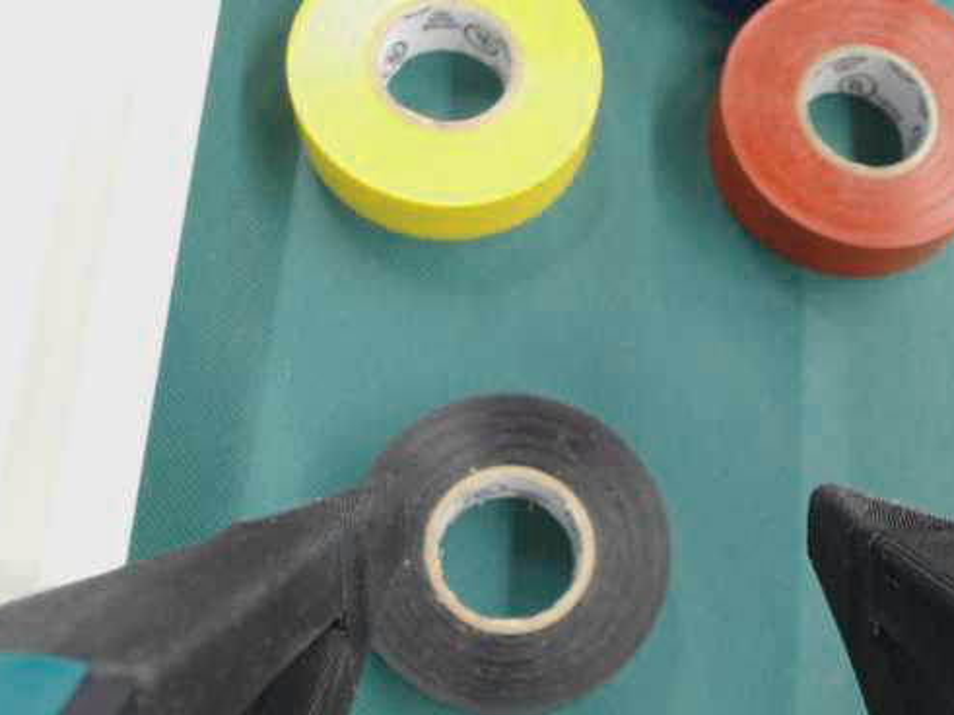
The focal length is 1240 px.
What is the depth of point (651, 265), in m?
0.302
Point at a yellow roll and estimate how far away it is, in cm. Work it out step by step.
Pixel: (434, 179)
Opposite edges: (298, 119), (593, 119)
Apparent size = 593 - 298 = 295 px
True size ≈ 6.8 cm
Distance = focal length × true size / apparent size = 1240 × 6.8 / 295 = 28.6 cm
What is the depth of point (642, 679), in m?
0.274
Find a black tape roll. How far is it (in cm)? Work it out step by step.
Pixel: (477, 451)
Opposite edges: (517, 396), (521, 713)
Apparent size = √((521 - 517)² + (713 - 396)²) = 317 px
True size ≈ 6.8 cm
Distance = focal length × true size / apparent size = 1240 × 6.8 / 317 = 26.6 cm
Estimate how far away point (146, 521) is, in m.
0.270
